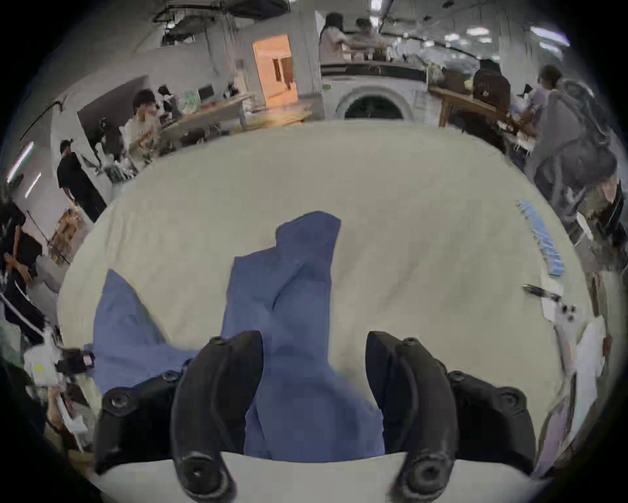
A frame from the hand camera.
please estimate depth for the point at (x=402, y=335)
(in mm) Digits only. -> 158
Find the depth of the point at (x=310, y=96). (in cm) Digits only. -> 416.8
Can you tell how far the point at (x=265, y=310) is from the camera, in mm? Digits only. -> 174
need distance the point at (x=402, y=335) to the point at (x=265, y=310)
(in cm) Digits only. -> 13.8
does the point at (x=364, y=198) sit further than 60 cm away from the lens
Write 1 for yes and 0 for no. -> 0
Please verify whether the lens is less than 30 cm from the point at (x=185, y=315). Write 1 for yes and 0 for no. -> 1
